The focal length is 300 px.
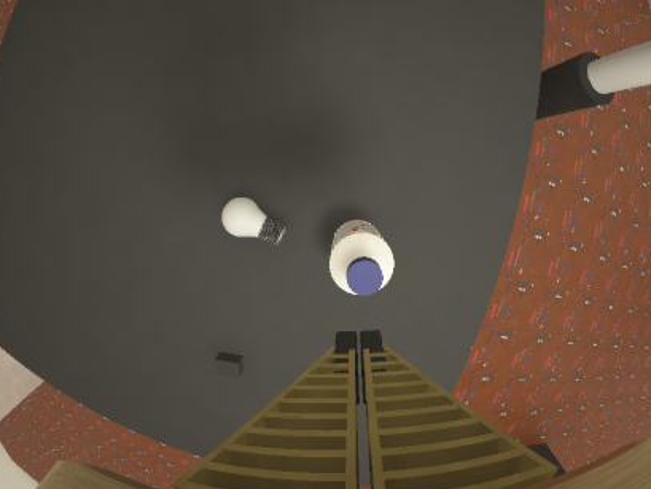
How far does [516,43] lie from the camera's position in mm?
299

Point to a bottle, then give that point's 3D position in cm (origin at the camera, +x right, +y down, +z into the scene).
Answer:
(362,249), at (3.2, 0.4, 26.1)

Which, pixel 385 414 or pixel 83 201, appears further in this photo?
pixel 83 201

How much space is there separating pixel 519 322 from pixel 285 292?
1.111 metres

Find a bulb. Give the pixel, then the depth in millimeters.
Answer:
(250,222), 333 millimeters

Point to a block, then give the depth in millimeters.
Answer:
[229,365], 397 millimeters

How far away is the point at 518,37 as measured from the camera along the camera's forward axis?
11.67 inches

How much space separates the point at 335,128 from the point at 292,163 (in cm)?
6.7

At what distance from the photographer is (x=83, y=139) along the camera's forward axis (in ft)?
1.185

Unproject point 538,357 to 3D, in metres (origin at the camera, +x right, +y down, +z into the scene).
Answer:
(0.975, 0.523, 1.080)

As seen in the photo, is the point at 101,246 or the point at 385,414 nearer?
the point at 385,414

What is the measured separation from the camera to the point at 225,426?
0.453m

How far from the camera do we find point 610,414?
3.827 ft

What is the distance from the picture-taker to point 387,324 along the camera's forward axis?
393mm

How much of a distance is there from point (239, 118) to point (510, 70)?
1.199 ft

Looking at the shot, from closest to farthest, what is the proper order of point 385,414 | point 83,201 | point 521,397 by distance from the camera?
point 385,414 → point 83,201 → point 521,397

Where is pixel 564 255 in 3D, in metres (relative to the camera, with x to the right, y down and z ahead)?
(0.985, 0.039, 0.977)

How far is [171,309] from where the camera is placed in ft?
1.339

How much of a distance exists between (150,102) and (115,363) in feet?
1.474

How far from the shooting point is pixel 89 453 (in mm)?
1466
